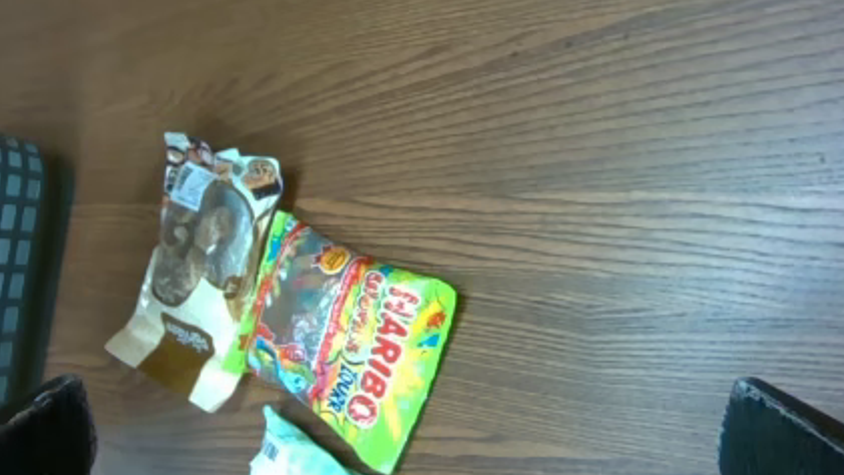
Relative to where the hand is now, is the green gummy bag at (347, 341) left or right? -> left
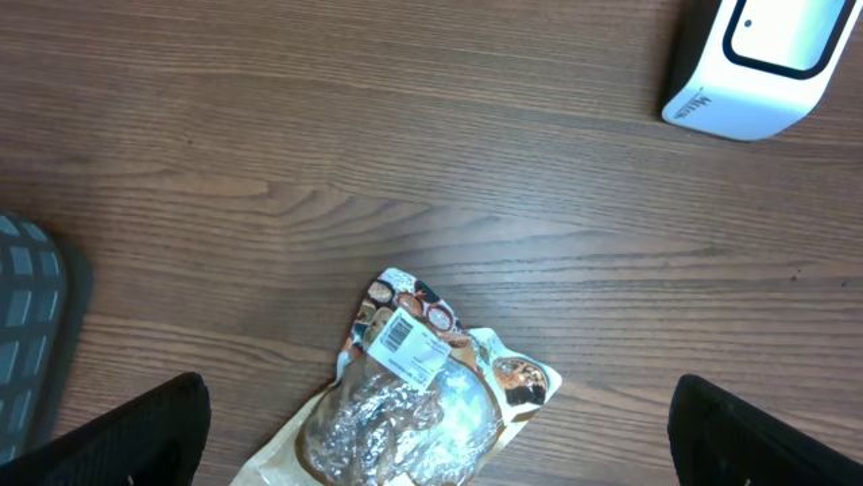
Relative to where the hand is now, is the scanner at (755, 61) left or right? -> right
